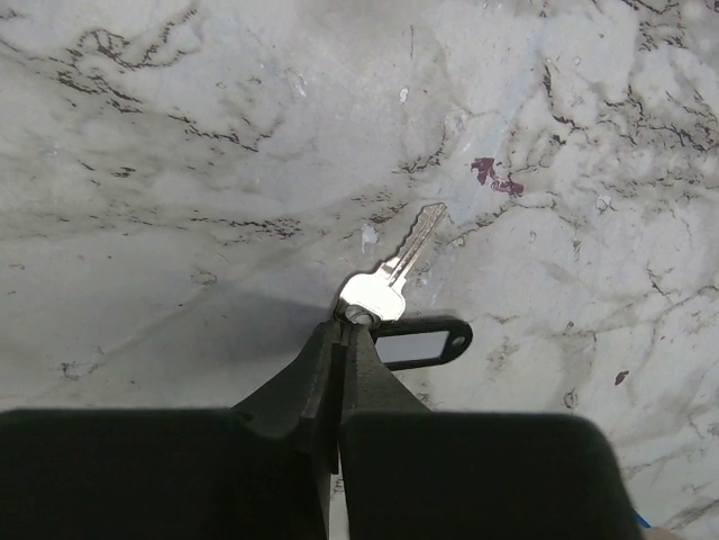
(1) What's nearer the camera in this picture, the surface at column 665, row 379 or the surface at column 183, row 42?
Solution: surface at column 183, row 42
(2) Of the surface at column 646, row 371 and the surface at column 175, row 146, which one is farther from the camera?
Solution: surface at column 646, row 371
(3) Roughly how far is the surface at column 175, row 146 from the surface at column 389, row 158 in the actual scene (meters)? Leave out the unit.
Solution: 0.061
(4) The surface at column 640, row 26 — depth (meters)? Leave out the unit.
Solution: 0.150
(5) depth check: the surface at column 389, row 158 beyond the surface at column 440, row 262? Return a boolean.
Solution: false
